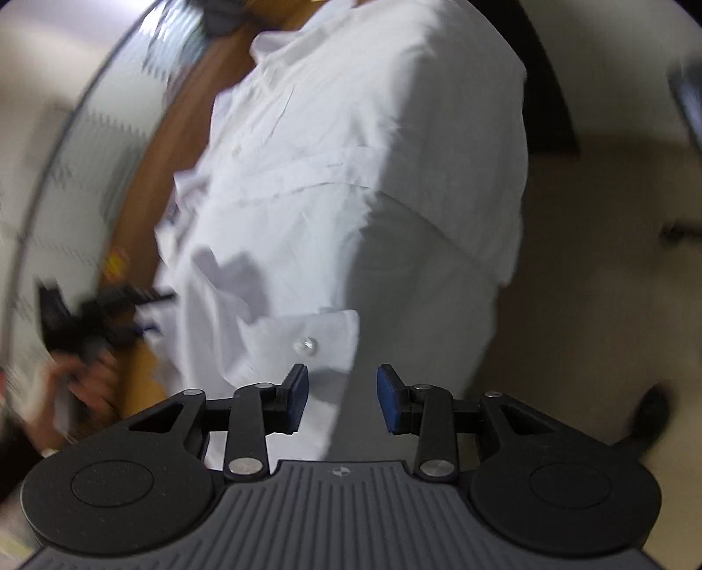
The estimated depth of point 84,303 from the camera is 0.271 m.
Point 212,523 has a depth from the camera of 0.040 m.
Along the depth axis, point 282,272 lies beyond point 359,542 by 0.189 m.
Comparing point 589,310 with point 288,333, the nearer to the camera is point 288,333.
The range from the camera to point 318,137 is 0.241 m.
